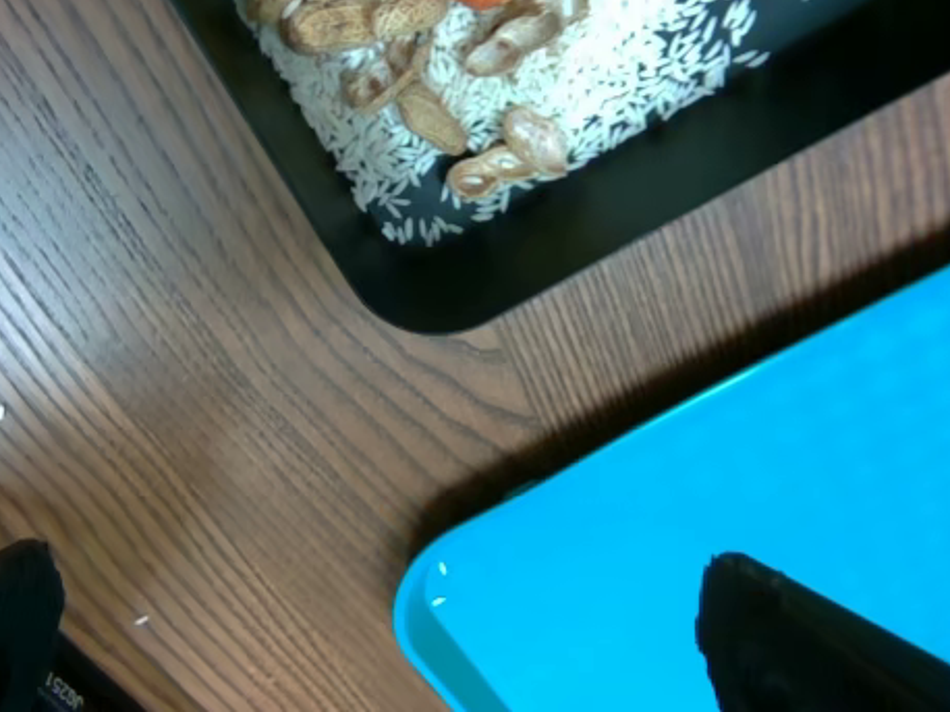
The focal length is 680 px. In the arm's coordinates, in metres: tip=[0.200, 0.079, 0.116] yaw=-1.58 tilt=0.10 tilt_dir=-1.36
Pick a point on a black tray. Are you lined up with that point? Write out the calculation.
Black tray: at (870, 55)
Spot straight below the gripper: (343, 281)
Gap right in the picture ≈ 0.134 m
Gap up in the picture ≈ 0.065 m
Picture right, in the arm's axes = (cos(yaw), sin(yaw)) = (cos(-1.58), sin(-1.58)) = (-0.009, -1.000)
Picture up, in the arm's axes = (-sin(yaw), cos(yaw)) = (1.000, -0.009)
Move = gap right * picture right + gap up * picture up = 0.134 * (-0.009, -1.000) + 0.065 * (1.000, -0.009) = (0.064, -0.135) m
Target = tip + move = (0.200, 0.079) + (0.064, -0.135) = (0.264, -0.056) m
Length of the move = sqrt(0.064^2 + (-0.135)^2) = 0.149 m
Lined up (within 0.02 m)? 0.149 >= 0.02, so no
